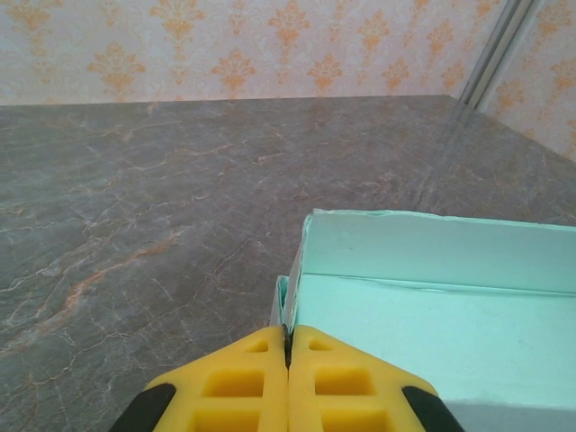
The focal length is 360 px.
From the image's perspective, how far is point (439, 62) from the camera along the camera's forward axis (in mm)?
621

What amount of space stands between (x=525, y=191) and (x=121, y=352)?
45.4 centimetres

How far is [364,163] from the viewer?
0.40m

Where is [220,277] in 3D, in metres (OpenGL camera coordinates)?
(-0.043, -0.042, -0.242)

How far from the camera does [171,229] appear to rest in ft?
0.89

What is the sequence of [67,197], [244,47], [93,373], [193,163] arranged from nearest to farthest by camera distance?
[93,373] < [67,197] < [193,163] < [244,47]

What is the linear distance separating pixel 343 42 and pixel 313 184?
0.913ft

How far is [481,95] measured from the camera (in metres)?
0.68

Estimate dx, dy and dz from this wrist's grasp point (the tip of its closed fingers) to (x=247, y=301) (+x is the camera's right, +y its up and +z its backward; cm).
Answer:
(-2.4, -2.1, -13.7)

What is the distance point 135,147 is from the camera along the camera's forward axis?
34.8cm

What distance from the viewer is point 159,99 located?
0.44 metres

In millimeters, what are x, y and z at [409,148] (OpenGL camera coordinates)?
(163, 88, -456)

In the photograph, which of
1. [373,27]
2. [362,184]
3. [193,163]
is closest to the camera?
[193,163]

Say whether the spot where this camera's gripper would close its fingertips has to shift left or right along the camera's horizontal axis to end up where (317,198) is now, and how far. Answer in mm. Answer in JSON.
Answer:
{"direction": "right", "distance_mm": 30}

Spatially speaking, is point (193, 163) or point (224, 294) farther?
point (193, 163)

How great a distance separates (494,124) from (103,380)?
0.65m

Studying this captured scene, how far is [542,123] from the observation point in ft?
1.98

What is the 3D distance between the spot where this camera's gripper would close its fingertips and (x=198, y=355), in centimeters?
12.2

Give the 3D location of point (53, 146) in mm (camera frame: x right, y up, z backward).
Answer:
(-214, 66, -326)

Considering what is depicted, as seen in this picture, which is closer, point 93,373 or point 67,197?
point 93,373

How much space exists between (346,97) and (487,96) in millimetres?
314

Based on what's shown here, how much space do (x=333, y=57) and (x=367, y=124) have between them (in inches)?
4.62

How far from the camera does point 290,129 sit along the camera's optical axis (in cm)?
44.0

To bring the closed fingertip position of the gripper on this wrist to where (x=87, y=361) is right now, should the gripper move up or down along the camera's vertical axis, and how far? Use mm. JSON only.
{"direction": "down", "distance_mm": 41}

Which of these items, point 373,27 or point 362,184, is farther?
point 373,27

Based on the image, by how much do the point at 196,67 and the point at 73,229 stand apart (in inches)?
10.84

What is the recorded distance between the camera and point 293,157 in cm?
38.7
